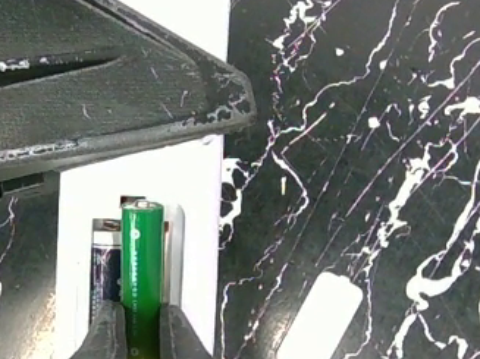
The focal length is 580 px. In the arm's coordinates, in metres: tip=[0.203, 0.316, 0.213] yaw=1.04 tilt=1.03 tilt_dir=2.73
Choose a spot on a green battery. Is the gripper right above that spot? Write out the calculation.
Green battery: pixel (141, 216)
Going straight down, the gripper lands at: (151, 322)
Offset right in the picture ≈ 0.001 m
Offset up in the picture ≈ 0.025 m
Picture right, in the arm's axes = (cos(yaw), sin(yaw)) = (cos(1.04), sin(1.04)) = (0.506, 0.862)
Picture up, in the arm's axes = (-sin(yaw), cos(yaw)) = (-0.862, 0.506)
Move = offset right × picture right + offset up × picture up = 0.001 × (0.506, 0.862) + 0.025 × (-0.862, 0.506) = (-0.021, 0.014) m
Target = tip + move = (0.203, 0.316) + (-0.021, 0.014) = (0.182, 0.330) m
Distance to move = √((-0.021)² + 0.014²) = 0.025 m
Lined up (within 0.02 m)? 0.025 ≥ 0.02, so no
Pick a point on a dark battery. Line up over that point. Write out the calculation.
Dark battery: pixel (104, 242)
Going straight down, the gripper lands at: (151, 322)
Offset right in the picture ≈ -0.012 m
Offset up in the picture ≈ 0.021 m
Picture right, in the arm's axes = (cos(yaw), sin(yaw)) = (cos(1.04), sin(1.04)) = (0.506, 0.862)
Picture up, in the arm's axes = (-sin(yaw), cos(yaw)) = (-0.862, 0.506)
Move = offset right × picture right + offset up × picture up = -0.012 × (0.506, 0.862) + 0.021 × (-0.862, 0.506) = (-0.024, 0.000) m
Target = tip + move = (0.203, 0.316) + (-0.024, 0.000) = (0.179, 0.316) m
Distance to move = √((-0.024)² + 0.000²) = 0.024 m
Lined up before moving (within 0.02 m)? 0.024 ≥ 0.02, so no
